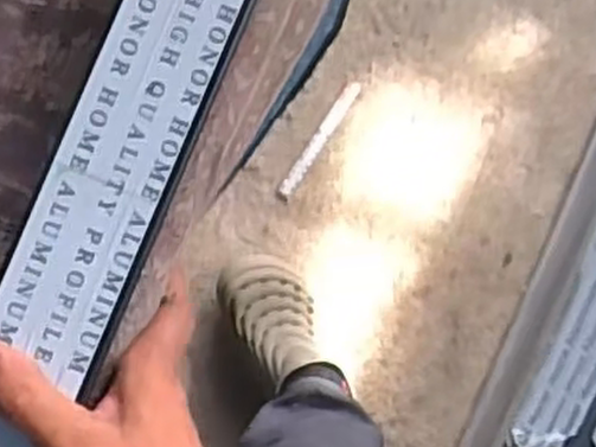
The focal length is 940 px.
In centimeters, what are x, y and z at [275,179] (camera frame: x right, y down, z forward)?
(-2.9, -5.7, 122.0)

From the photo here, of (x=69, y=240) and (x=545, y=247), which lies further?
(x=545, y=247)

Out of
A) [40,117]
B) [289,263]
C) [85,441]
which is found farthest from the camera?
[289,263]

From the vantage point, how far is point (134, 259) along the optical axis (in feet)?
1.388

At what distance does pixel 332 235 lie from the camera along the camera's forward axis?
1.241 m

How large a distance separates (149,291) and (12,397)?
8.8 centimetres

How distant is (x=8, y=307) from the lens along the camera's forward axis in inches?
16.34

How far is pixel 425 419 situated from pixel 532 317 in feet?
0.640

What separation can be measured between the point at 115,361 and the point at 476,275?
864 mm

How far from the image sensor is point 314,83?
123.7 cm

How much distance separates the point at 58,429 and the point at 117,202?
0.102 meters

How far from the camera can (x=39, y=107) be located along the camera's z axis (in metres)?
0.443

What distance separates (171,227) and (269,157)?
77.4 cm

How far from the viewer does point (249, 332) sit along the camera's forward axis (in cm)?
115.5

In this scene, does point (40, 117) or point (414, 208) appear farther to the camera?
point (414, 208)

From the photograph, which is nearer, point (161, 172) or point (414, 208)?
point (161, 172)

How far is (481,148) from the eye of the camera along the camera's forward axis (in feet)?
4.126

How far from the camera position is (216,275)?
3.883 feet

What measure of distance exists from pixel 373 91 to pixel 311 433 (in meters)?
0.525

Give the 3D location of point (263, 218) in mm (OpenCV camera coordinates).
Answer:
(-44, -6, 1211)

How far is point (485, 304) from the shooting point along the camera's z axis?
1.254 meters

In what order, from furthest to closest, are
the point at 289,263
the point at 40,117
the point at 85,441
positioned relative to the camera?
the point at 289,263 → the point at 40,117 → the point at 85,441

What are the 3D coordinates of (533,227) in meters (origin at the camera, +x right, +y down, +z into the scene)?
(0.313, 0.005, 1.273)
